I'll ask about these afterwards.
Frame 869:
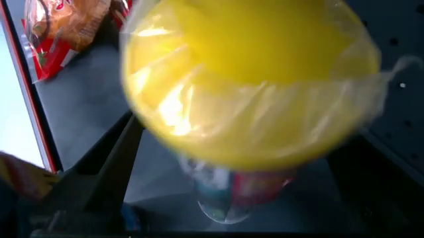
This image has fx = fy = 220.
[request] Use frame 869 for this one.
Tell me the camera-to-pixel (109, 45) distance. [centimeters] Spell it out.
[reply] Thirty-eight centimetres
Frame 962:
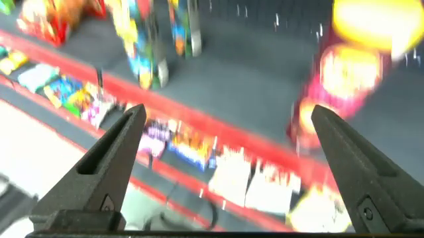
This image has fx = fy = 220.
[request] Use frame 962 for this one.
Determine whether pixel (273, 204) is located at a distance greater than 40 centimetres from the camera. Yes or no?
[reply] Yes
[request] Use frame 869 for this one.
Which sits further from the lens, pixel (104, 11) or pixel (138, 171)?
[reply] Pixel (104, 11)
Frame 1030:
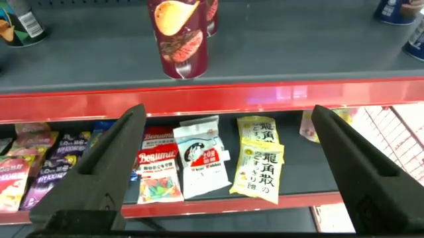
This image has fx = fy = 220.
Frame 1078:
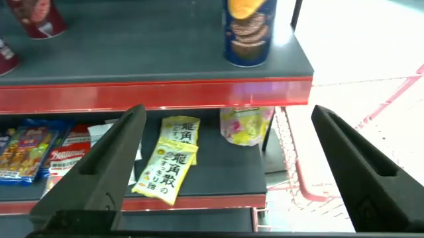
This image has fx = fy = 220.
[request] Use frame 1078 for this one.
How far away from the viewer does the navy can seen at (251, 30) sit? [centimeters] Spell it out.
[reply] Twenty-six centimetres
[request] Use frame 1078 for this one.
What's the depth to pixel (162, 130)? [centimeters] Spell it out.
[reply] Seventy-four centimetres
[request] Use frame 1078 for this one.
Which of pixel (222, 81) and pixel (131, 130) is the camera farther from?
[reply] Pixel (222, 81)
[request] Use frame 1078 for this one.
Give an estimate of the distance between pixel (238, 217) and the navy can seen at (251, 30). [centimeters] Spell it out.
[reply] Eighty-seven centimetres
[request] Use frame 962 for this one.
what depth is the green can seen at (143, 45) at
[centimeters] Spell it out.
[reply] Thirty-four centimetres
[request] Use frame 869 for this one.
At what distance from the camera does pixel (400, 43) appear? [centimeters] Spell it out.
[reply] Sixteen centimetres
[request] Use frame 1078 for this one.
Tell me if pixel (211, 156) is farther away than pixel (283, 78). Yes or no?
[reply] Yes
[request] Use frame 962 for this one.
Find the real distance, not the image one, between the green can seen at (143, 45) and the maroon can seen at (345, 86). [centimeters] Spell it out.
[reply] Twenty-eight centimetres
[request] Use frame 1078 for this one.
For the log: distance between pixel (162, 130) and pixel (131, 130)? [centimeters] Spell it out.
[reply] Sixty-five centimetres
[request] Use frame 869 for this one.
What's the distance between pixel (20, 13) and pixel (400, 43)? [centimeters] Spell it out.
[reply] Sixty centimetres
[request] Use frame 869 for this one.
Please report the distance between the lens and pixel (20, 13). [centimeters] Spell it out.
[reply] Forty-three centimetres
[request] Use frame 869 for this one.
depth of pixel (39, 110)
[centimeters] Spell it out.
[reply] Thirty-one centimetres
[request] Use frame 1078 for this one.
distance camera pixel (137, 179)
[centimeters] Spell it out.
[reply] Sixty-five centimetres
